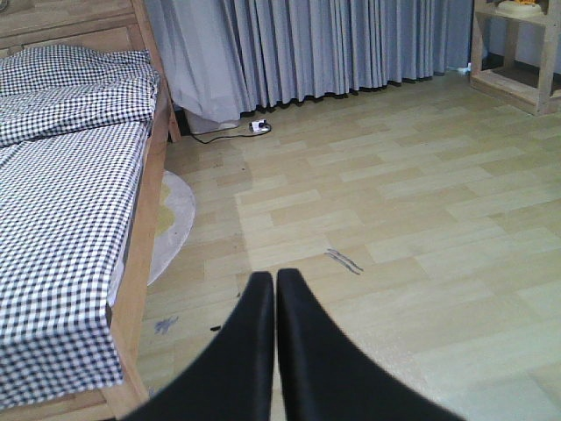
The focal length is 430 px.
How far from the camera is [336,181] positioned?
2076 mm

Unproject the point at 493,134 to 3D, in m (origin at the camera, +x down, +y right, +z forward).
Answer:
(-0.298, 1.135, 2.247)

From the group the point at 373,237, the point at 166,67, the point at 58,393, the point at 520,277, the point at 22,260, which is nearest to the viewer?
the point at 58,393

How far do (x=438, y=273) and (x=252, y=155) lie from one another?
1303 mm

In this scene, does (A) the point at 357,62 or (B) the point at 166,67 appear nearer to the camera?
(B) the point at 166,67

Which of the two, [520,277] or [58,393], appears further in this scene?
[520,277]

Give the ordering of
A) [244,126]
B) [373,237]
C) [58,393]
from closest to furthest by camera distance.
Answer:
[58,393]
[373,237]
[244,126]

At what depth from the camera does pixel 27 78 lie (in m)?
2.211

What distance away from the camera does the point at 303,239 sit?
1.712m

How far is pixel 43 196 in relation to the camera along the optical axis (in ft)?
4.057

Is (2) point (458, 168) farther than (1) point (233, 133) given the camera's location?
No

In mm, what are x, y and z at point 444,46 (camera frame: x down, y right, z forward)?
(-1016, 1211, 3057)

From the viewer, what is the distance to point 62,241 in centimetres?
101.7

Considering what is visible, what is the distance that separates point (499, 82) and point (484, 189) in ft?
3.954

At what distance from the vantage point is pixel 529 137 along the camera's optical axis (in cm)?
217.0

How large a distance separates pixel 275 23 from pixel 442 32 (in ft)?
3.796

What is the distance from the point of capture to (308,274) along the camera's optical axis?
152.9 centimetres

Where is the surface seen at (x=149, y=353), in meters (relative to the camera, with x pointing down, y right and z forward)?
(0.480, -0.363, 1.318)

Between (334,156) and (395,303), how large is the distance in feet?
3.591

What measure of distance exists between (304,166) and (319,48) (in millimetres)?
1075

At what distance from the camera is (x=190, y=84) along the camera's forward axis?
2.709 metres

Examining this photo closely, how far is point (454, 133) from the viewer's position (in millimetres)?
2323

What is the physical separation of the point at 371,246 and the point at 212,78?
163.0cm
